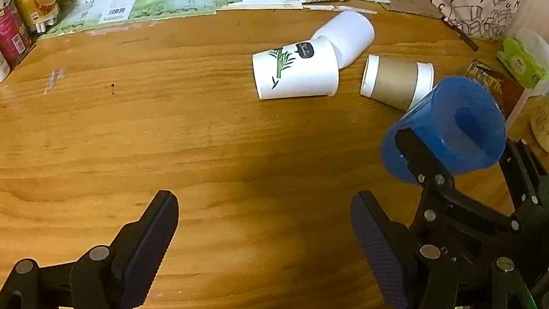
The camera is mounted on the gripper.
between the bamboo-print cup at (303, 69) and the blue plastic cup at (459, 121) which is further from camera The bamboo-print cup.
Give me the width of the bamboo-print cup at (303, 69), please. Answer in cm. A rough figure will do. 6 centimetres.
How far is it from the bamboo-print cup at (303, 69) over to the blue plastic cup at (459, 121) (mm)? 171 millimetres.
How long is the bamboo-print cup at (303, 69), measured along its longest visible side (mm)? 89 millimetres.
